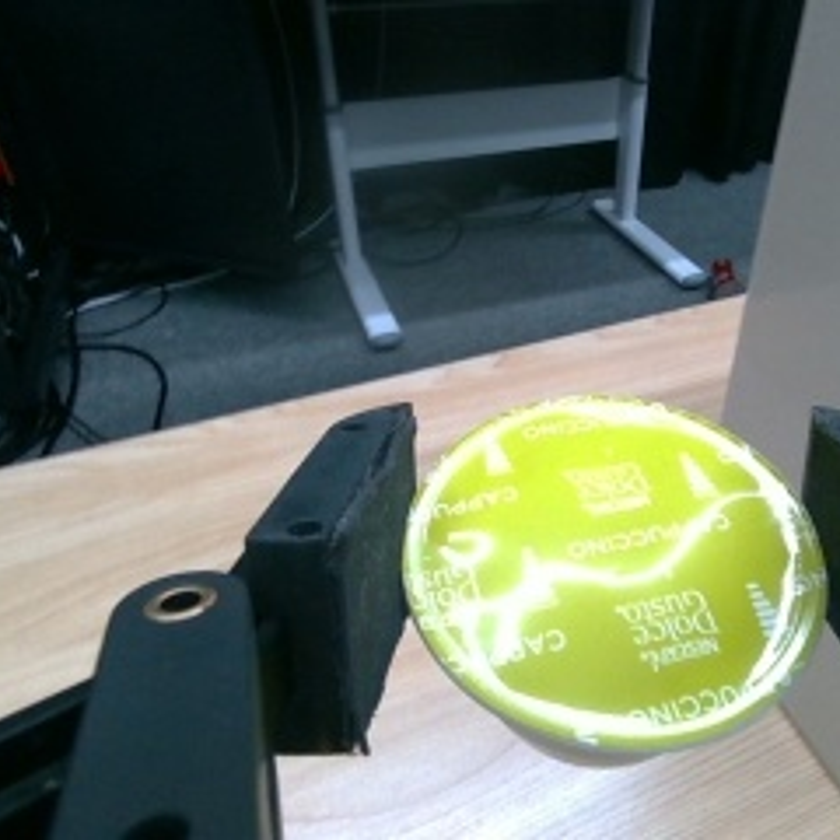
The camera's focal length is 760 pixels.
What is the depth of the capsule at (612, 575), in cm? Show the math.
Physical span ≈ 4.7 cm
Edges: (404, 575), (824, 575)
Span in pixels = 824 - 404 = 420 px
Distance = focal length * physical span / span in pixels = 760 * 4.7 / 420 = 8.5 cm
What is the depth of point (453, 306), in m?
1.76
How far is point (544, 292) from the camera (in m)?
1.81
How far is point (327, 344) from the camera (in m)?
1.61
